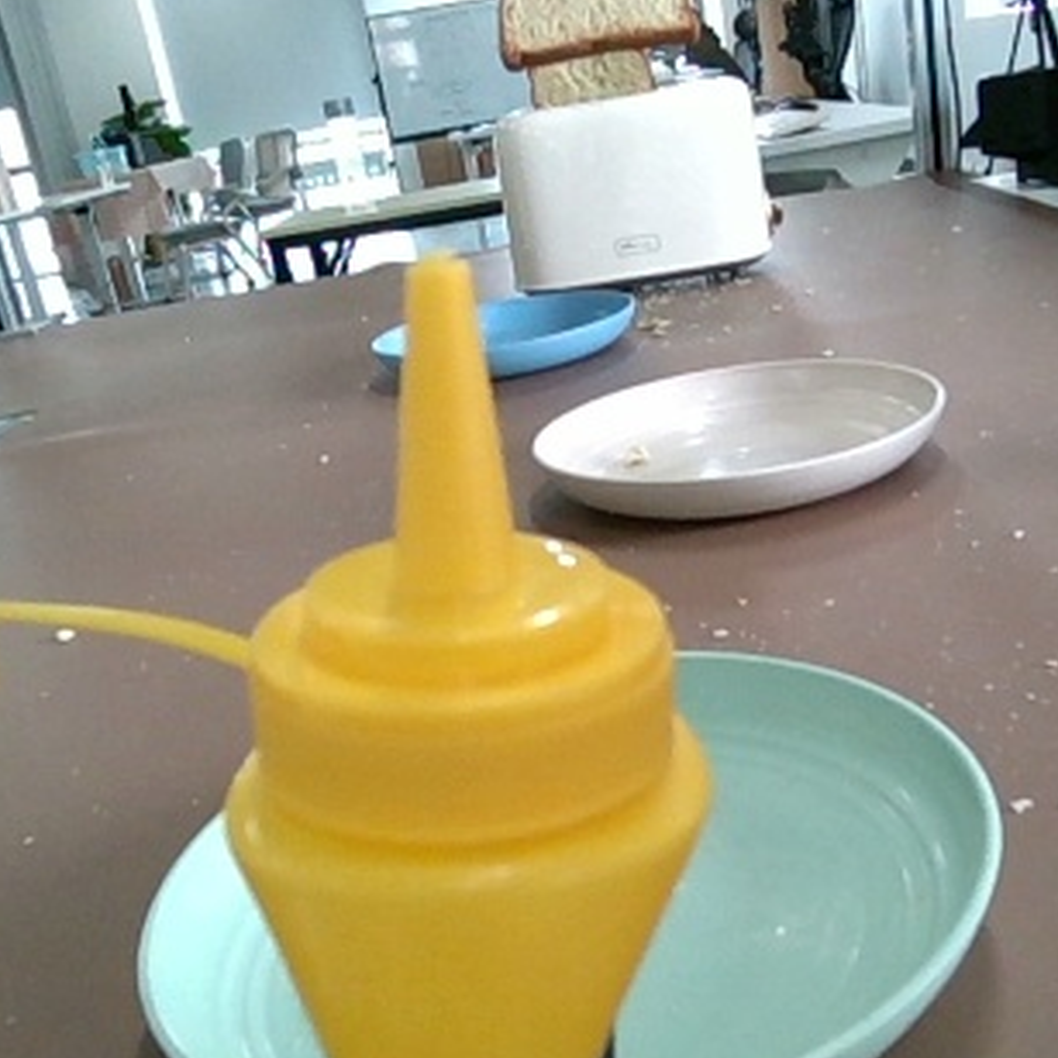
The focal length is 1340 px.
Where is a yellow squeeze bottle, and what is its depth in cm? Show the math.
Position in the image: (470, 797)
Edge pixels: (262, 907), (706, 767)
Apparent size = sqrt((706 - 262)^2 + (907 - 767)^2) = 466 px
Actual size: about 3.7 cm
Distance = focal length * actual size / apparent size = 1340 * 3.7 / 466 = 10.6 cm
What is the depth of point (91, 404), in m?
1.103
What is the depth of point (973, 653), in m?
0.431
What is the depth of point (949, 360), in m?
0.786
